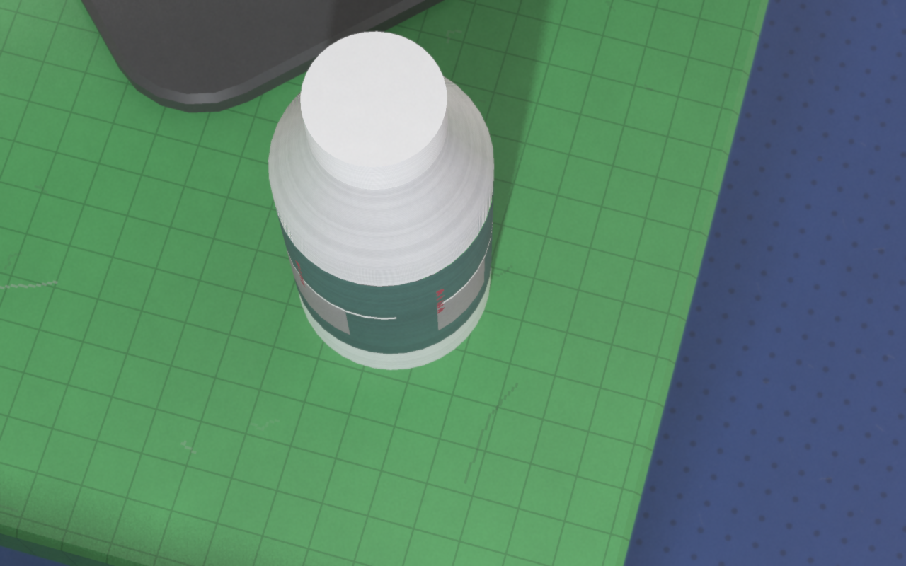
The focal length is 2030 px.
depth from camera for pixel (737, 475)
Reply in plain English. Around 48.3 inches.
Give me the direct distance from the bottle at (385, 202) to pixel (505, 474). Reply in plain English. Best guess: 4.3 inches.
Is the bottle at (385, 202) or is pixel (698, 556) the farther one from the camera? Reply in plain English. Pixel (698, 556) is further away.
